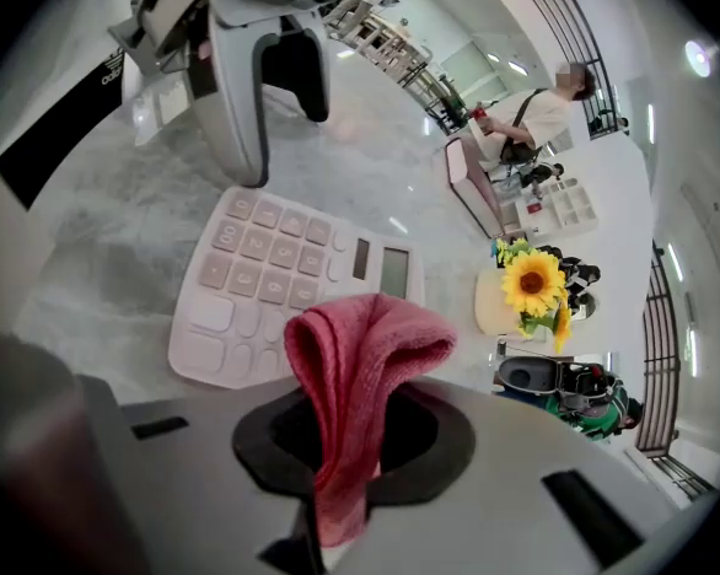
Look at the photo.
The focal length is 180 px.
**What's the depth of the red folded cloth @ 365,347 in this frame?**
Around 7.7 cm.

**is the camera less than 7.7 cm away from the pale pink push-button calculator @ 275,283
Reply YES or NO.**
NO.

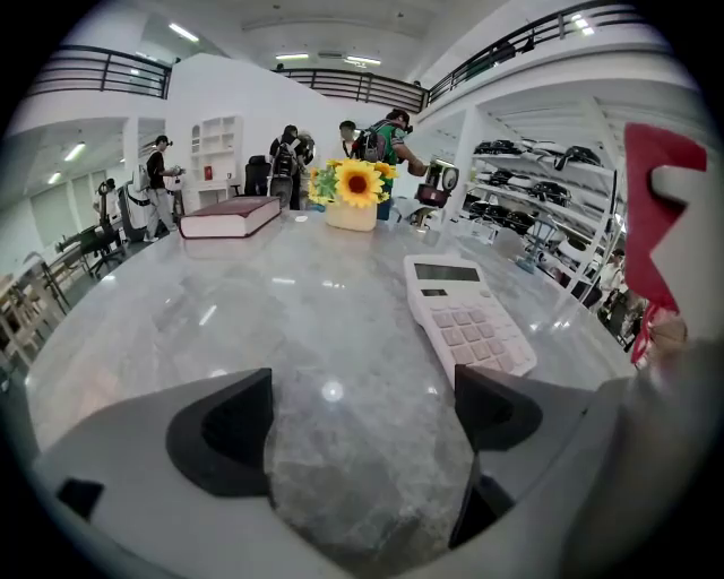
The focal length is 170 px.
**What's the depth of the dark red book @ 230,216 in this frame?**
Around 23.5 cm.

**is the camera less than 24 cm away from the calculator @ 466,326
Reply YES or NO.**
YES.

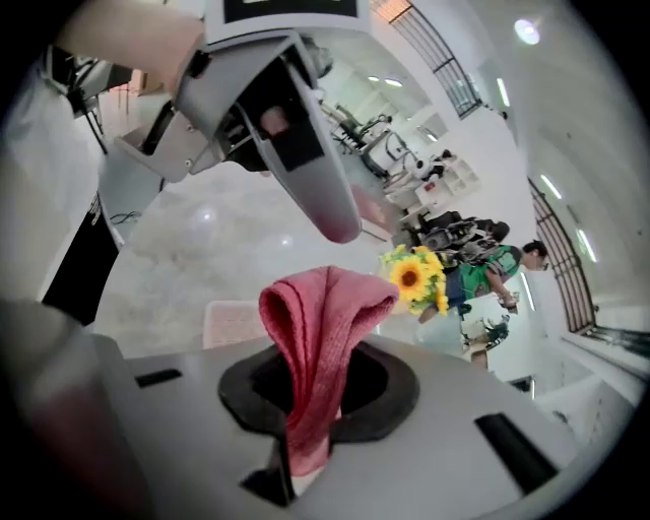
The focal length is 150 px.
**What's the depth of the spot at 415,296 in this frame?**
Around 28.2 cm.

**is the camera less than 500 cm away from the spot at 446,204
Reply YES or NO.**
YES.

